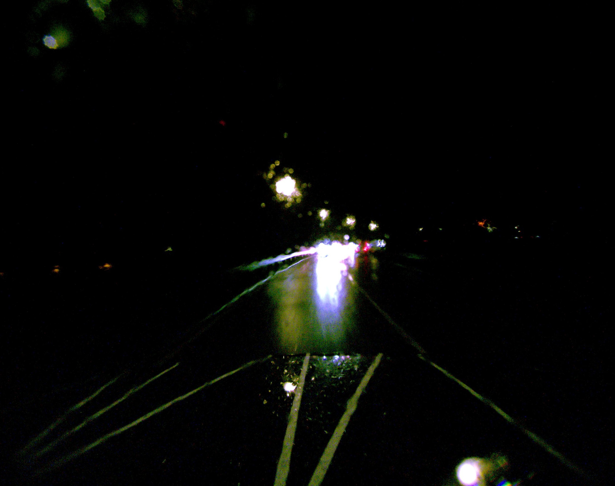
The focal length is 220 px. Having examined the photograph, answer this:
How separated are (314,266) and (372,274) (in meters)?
5.69

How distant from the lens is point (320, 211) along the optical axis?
1738 inches

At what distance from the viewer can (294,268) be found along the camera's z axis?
15.3 metres

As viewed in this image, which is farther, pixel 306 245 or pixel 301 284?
pixel 306 245

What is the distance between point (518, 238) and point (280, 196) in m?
16.4

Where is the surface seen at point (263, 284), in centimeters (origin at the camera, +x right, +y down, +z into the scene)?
(-190, 165, 915)

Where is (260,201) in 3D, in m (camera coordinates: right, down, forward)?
(-4.36, -3.95, 19.52)

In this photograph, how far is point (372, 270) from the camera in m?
13.3

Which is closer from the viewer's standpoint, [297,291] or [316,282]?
[297,291]

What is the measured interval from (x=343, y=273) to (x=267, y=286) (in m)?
4.82

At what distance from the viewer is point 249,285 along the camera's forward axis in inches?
340

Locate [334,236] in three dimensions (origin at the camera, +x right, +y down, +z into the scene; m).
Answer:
(7.78, -2.67, 64.14)

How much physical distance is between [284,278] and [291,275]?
107cm

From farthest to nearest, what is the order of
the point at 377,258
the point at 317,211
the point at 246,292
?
the point at 317,211 > the point at 377,258 > the point at 246,292

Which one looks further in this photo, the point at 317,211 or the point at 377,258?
the point at 317,211

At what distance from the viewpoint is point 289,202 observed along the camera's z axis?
2126 centimetres

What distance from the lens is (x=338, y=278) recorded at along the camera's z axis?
10430mm

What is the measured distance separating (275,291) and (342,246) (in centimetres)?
3886

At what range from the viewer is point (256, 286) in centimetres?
852

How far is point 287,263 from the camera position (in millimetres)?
18067

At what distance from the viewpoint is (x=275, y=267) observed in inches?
610

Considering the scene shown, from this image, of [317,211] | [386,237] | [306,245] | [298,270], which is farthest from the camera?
[306,245]

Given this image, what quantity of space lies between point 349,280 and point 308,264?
821 cm
